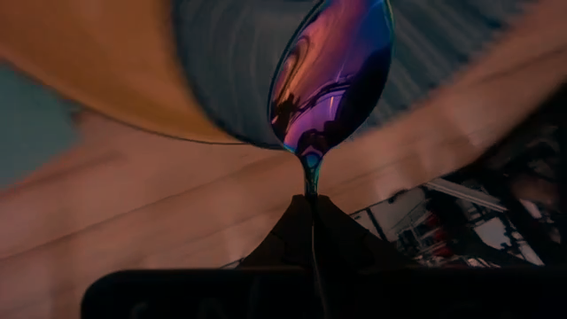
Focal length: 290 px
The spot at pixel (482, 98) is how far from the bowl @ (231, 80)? roughly 304 mm
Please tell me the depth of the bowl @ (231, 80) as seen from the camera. roughly 136 mm
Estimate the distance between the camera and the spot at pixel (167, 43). roughly 111 mm
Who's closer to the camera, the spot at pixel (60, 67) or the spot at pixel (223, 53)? the spot at pixel (60, 67)
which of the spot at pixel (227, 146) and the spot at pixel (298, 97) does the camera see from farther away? the spot at pixel (227, 146)
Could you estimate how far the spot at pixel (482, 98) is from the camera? roughly 315 mm
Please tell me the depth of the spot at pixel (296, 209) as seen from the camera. roughly 91 mm
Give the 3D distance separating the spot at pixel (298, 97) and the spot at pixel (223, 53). roughly 46 mm
